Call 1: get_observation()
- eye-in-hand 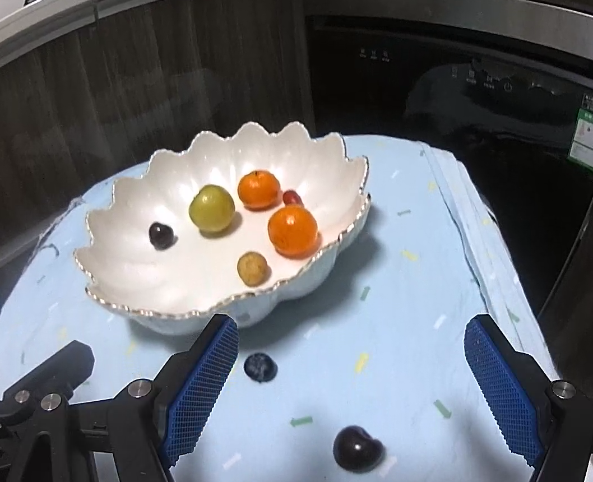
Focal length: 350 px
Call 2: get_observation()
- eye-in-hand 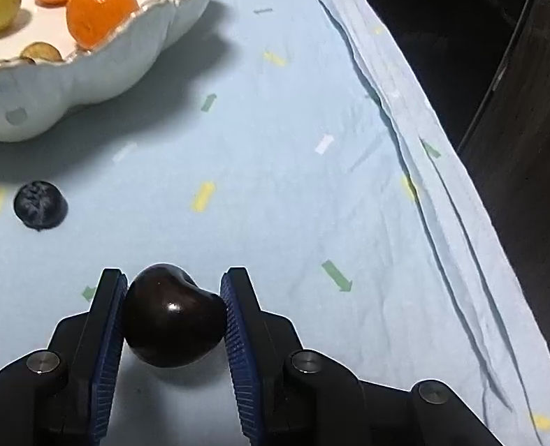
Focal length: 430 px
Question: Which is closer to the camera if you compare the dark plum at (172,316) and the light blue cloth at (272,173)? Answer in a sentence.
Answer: Looking at the dark plum at (172,316) and the light blue cloth at (272,173), the camera sits closer to the dark plum.

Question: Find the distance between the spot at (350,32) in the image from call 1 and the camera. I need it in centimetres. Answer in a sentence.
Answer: The spot at (350,32) in the image from call 1 has a depth from the camera of 51.7 cm.

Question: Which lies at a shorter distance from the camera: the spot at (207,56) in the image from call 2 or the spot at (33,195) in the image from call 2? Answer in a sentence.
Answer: Depth-wise, of the spot at (207,56) in the image from call 2 and the spot at (33,195) in the image from call 2, the nearer is the spot at (33,195) in the image from call 2.

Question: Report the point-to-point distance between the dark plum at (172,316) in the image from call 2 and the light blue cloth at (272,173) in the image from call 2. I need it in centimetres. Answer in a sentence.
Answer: The real-world distance between the dark plum at (172,316) in the image from call 2 and the light blue cloth at (272,173) in the image from call 2 is approximately 10.4 cm.

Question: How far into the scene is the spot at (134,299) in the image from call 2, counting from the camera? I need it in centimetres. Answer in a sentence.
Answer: The spot at (134,299) in the image from call 2 lies at roughly 10.8 cm from the camera.

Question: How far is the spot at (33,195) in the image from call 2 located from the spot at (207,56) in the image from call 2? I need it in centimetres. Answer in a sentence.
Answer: The real-world distance between the spot at (33,195) in the image from call 2 and the spot at (207,56) in the image from call 2 is approximately 13.8 cm.

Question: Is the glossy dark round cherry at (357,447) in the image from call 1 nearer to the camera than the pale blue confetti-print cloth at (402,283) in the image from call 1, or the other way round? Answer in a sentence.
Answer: Depth-wise, of the pale blue confetti-print cloth at (402,283) in the image from call 1 and the glossy dark round cherry at (357,447) in the image from call 1, the nearer is the glossy dark round cherry.

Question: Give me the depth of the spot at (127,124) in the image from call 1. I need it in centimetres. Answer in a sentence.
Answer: The spot at (127,124) in the image from call 1 sits 57.4 cm from the camera.

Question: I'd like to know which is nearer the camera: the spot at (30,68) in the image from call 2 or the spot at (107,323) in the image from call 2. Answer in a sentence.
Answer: For the spot at (30,68) in the image from call 2 versus the spot at (107,323) in the image from call 2, closer to the camera is the spot at (107,323) in the image from call 2.

